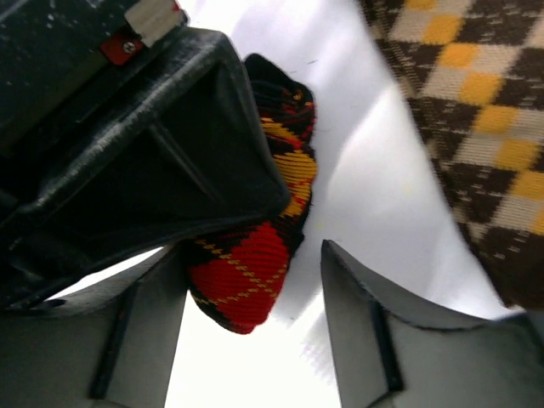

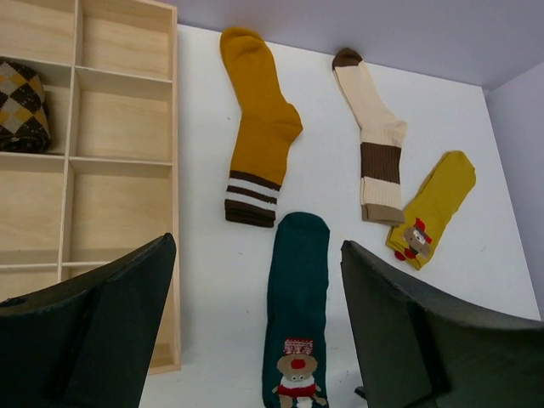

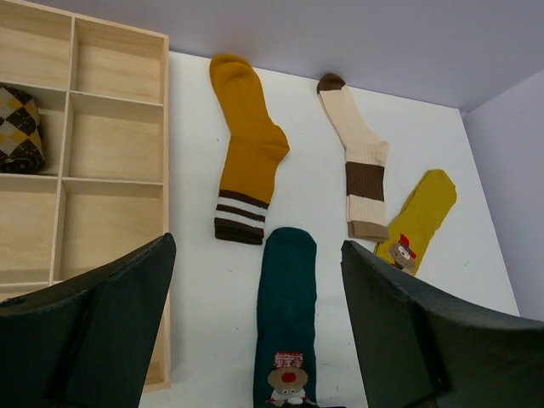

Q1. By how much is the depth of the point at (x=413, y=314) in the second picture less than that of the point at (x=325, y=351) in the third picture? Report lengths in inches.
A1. 15.7 inches

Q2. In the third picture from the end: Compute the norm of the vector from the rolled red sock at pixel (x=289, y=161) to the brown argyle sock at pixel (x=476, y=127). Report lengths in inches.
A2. 2.9 inches

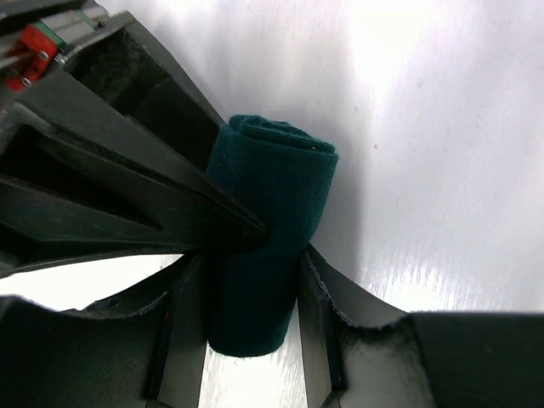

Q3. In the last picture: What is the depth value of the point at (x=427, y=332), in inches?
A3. 1.3 inches

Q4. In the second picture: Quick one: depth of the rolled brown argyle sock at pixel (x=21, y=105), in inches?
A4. 12.7 inches

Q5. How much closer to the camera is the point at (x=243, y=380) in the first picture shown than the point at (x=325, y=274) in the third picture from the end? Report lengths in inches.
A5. 12.0 inches

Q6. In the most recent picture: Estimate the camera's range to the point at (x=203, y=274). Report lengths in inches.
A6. 4.3 inches

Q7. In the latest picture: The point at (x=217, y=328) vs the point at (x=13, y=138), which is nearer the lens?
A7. the point at (x=13, y=138)

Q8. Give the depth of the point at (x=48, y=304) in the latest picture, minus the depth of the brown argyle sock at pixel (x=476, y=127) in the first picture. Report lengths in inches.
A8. 2.3 inches

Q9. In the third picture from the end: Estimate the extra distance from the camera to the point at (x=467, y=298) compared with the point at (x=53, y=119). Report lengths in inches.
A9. 7.7 inches

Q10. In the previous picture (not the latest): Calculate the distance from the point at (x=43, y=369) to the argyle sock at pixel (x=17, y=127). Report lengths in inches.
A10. 14.2 inches

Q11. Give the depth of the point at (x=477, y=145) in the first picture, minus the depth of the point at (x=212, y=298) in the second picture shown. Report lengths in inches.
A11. -11.3 inches

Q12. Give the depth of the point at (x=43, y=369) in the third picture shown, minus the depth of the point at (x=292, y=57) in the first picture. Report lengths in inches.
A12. -3.8 inches

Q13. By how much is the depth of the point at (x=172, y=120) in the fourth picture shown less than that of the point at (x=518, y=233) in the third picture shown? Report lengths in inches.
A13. 22.6 inches

